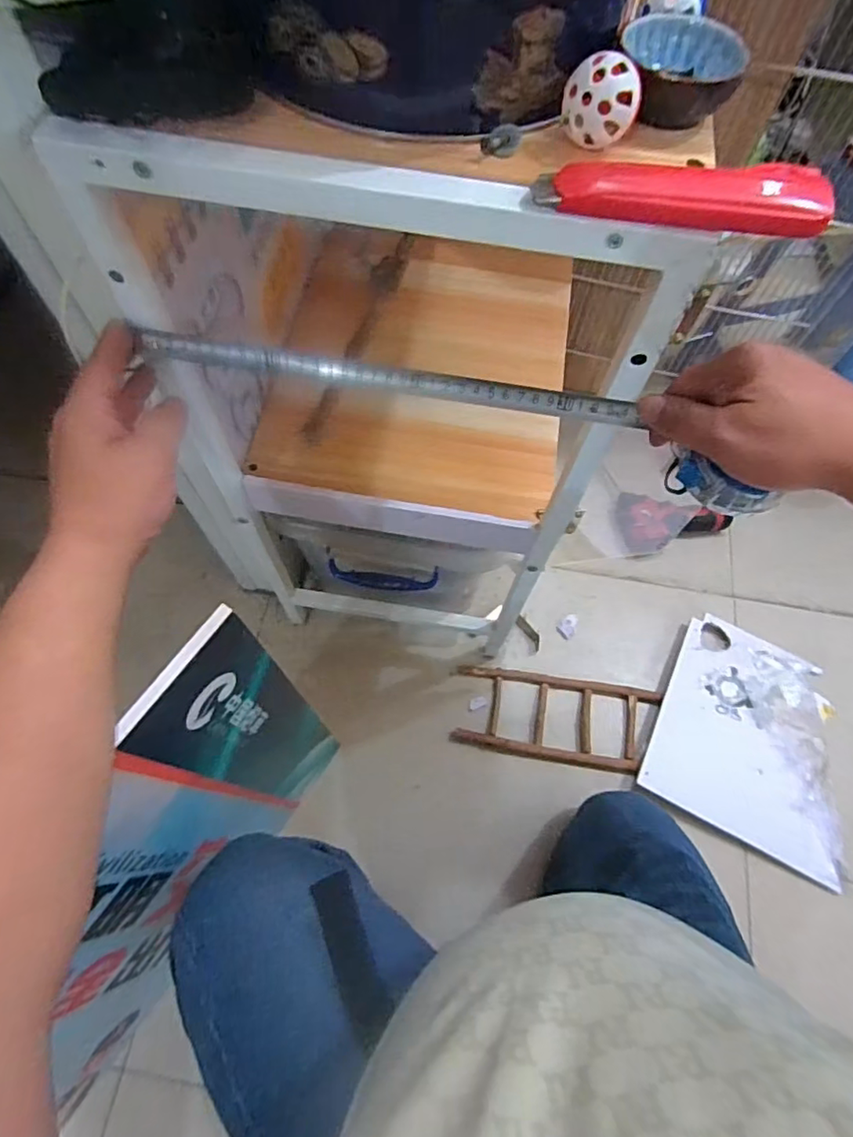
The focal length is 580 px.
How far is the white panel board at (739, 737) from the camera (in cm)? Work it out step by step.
Opposite edges: (642, 755), (843, 856)
Real span ≈ 34.4 cm
Apparent span = sqrt((843 - 642)^2 + (856 - 755)^2) = 225 px
Distance from the camera = focal length * real span / apparent span = 580 * 34.4 / 225 = 88.7 cm
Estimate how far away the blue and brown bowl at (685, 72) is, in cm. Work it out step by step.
Opposite edges: (623, 51), (749, 51)
Real span ≈ 6.8 cm
Apparent span = 749 - 623 = 126 px
Distance from the camera = focal length * real span / apparent span = 580 * 6.8 / 126 = 31.3 cm
